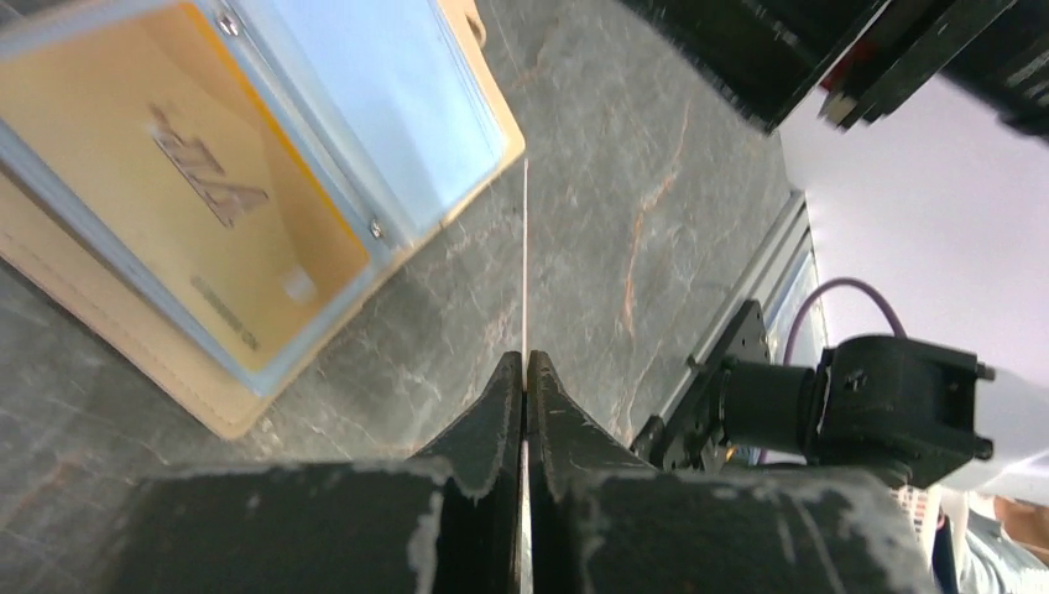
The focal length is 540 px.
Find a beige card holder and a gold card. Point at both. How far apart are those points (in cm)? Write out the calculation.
Beige card holder: pixel (41, 250), depth ≈ 11.5 cm
Gold card: pixel (132, 105), depth ≈ 12.6 cm
Gap in the image plane ≈ 3.7 cm
Depth gap = 12.6 - 11.5 = 1.1 cm
Total distance = √(gap in the image plane² + depth gap²) = √(3.7² + 1.1²) = 3.9 cm
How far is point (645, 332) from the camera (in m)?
0.330
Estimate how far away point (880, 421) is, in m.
0.296
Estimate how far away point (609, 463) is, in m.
0.077
